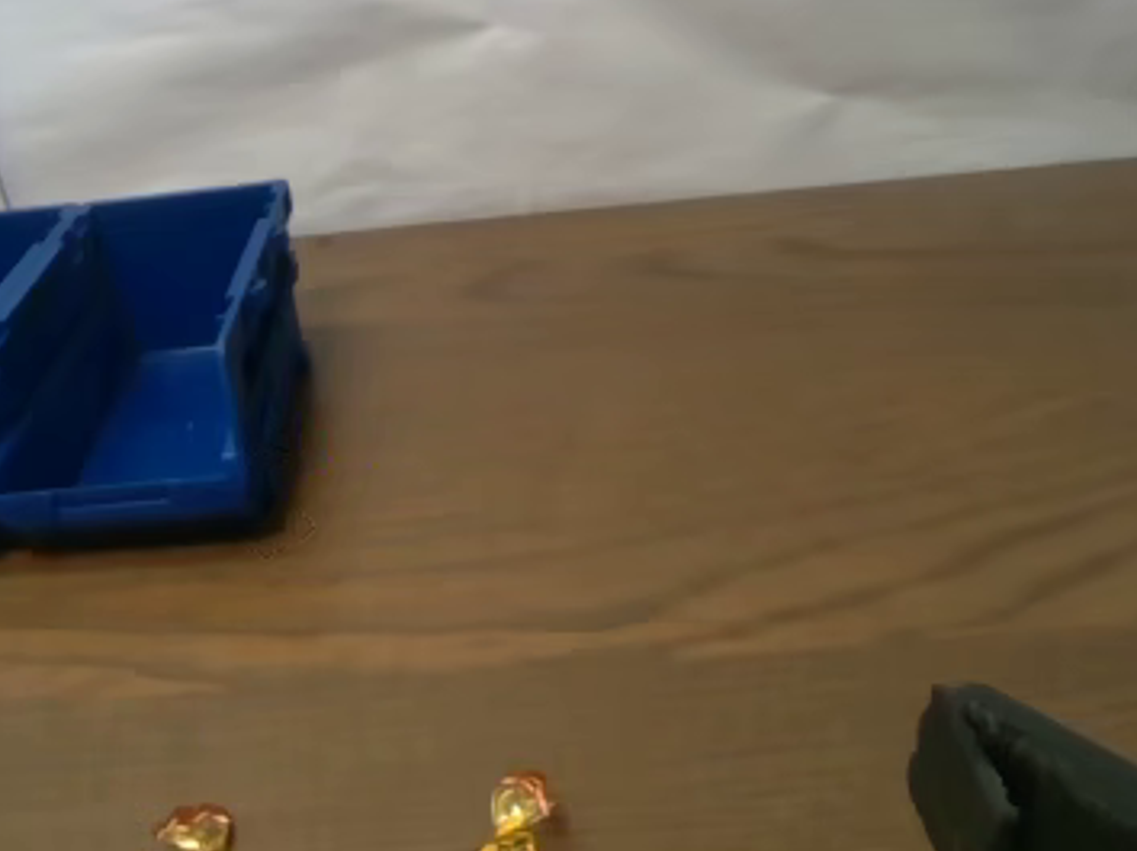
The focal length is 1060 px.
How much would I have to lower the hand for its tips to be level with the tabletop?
171 mm

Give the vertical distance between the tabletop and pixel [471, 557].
0 mm

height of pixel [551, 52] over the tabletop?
95 mm

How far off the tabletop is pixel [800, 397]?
0 mm

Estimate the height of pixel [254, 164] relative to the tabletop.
48 mm

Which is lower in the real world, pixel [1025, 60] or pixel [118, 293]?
pixel [118, 293]

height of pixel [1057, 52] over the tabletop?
68 mm

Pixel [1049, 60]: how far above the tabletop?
64 mm

